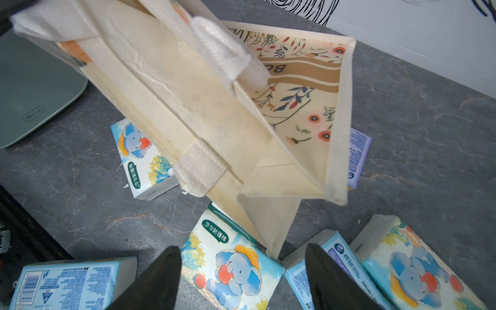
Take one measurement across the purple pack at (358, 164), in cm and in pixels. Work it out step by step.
Actual size ≈ 9.1 cm
Endpoints: (356, 187), (361, 132)
Size in pixels = √((361 − 356)² + (187 − 132)²) = 55 px
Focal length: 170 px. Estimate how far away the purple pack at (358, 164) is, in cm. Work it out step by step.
Depth = focal length × actual size ÷ size in pixels = 170 × 9.1 ÷ 55 = 28.1 cm
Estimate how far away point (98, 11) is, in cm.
16.1
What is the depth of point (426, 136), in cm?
35.5
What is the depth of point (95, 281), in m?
0.233
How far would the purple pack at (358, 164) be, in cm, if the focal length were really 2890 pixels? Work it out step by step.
Depth = focal length × actual size ÷ size in pixels = 2890 × 9.1 ÷ 55 = 478.2 cm
